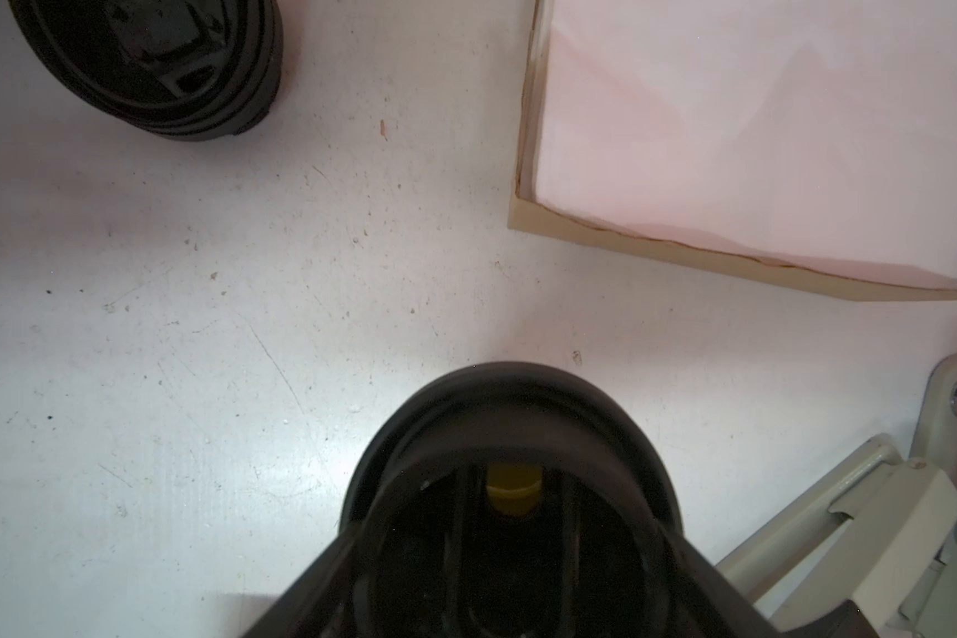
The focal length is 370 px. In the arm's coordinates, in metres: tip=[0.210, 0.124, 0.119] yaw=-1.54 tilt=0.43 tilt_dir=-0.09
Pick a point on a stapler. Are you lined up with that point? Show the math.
Stapler: at (943, 518)
Going straight down, the gripper lands at: (500, 420)
Offset right in the image ≈ 0.220 m
Offset up in the image ≈ -0.039 m
Image right, in the arm's axes = (cos(yaw), sin(yaw)) = (cos(-1.54), sin(-1.54)) = (0.031, -1.000)
Image up, in the arm's axes = (-sin(yaw), cos(yaw)) = (1.000, 0.031)
Move = offset right * image right + offset up * image up = 0.220 * (0.031, -1.000) + (-0.039) * (1.000, 0.031) = (-0.032, -0.221) m
Goal = tip + move = (0.210, 0.124) + (-0.032, -0.221) = (0.178, -0.097) m
Length of the move = sqrt((-0.032)^2 + (-0.221)^2) = 0.223 m
Lined up (within 0.02 m)? 0.223 >= 0.02, so no
